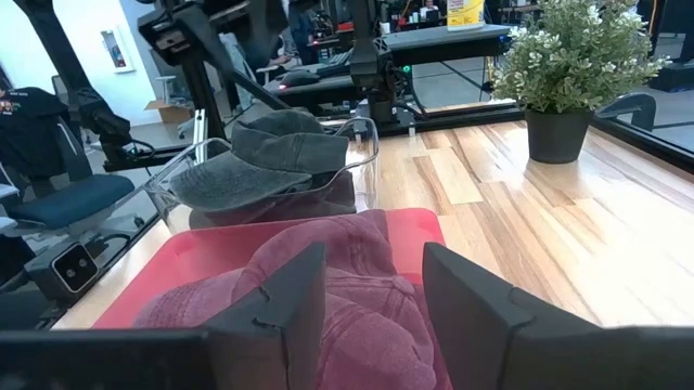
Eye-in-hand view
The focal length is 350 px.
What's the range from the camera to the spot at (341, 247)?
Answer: 25.7 cm
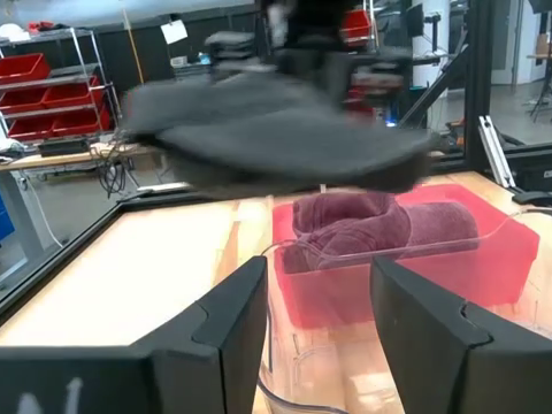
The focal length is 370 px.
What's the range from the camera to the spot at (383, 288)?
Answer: 9.1 cm
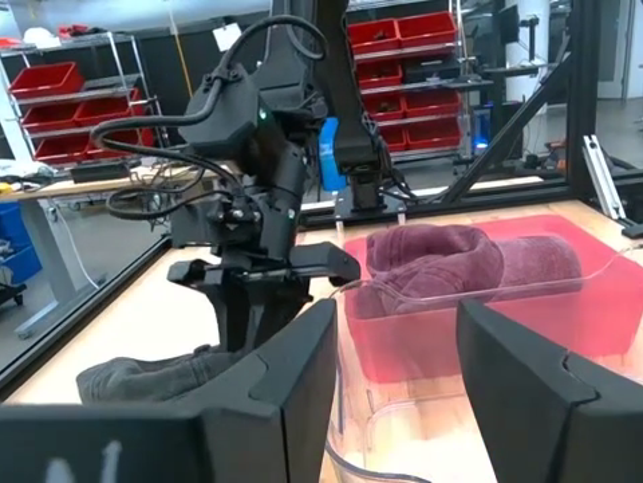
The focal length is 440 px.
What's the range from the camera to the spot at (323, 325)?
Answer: 8.9 cm
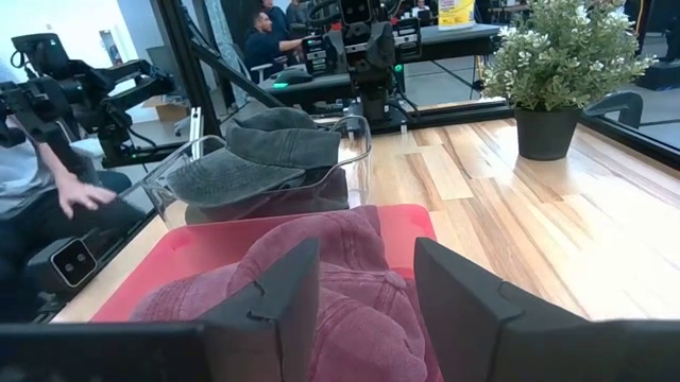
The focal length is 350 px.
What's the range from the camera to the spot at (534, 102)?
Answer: 45.1 cm
